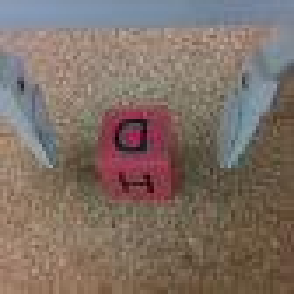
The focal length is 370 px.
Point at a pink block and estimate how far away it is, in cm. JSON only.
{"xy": [134, 155], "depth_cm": 16.7}
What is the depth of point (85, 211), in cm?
19.3
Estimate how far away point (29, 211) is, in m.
0.20
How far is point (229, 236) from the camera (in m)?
0.18
